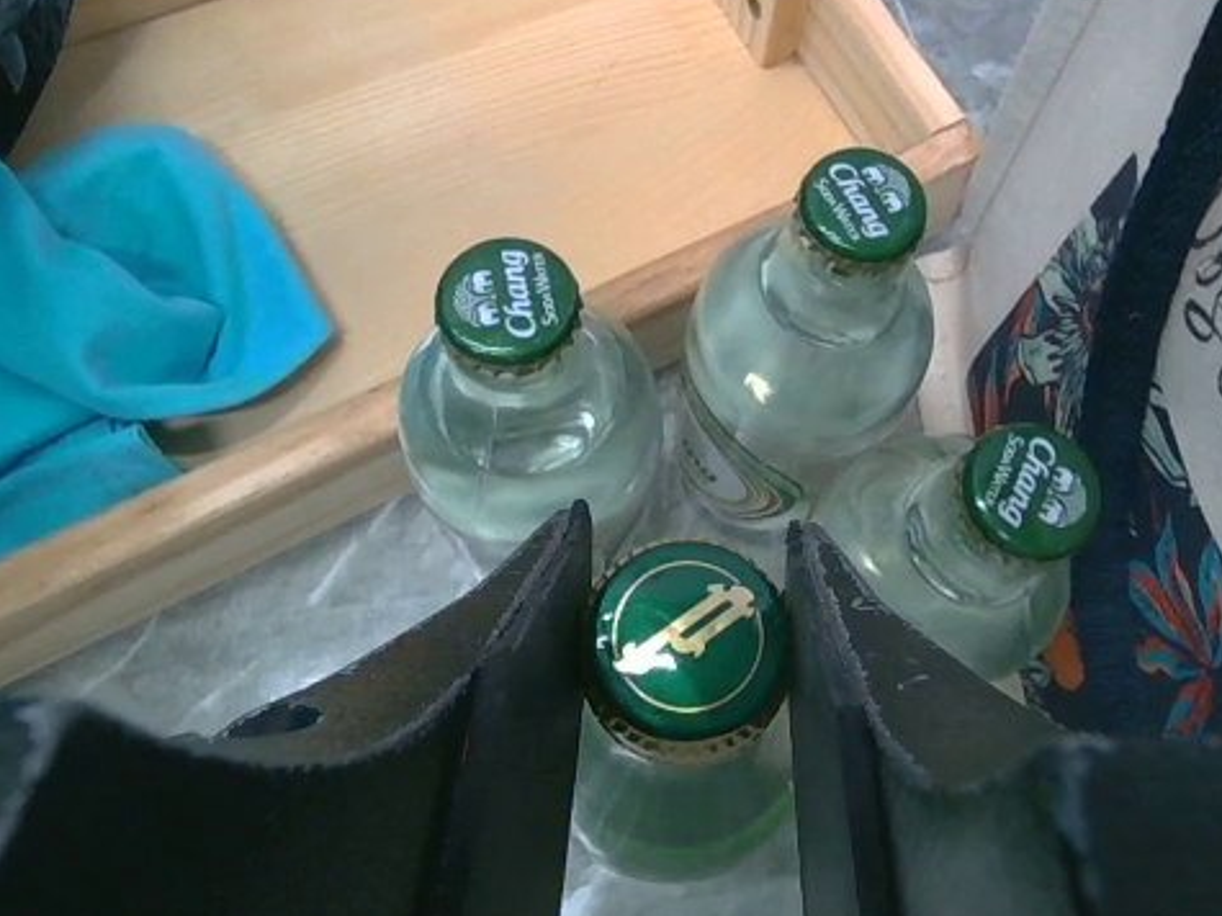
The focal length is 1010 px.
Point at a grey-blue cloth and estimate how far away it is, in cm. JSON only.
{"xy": [106, 292], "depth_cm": 30.5}
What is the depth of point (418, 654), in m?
0.089
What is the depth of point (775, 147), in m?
0.402
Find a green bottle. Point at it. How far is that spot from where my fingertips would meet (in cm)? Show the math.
Where the fingertips would meet: pixel (694, 540), depth ≈ 14.9 cm
Green bottle: pixel (963, 531), depth ≈ 19.6 cm
Ahead = object depth - fingertip depth = 19.6 - 14.9 = 4.7 cm
Right of the fingertips ≈ 5.0 cm
Down from the fingertips ≈ 0.4 cm
Straight-line distance = √(ahead² + right² + down²) = √(4.7² + 5.0² + 0.4²) = 6.9 cm
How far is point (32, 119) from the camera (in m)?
0.368
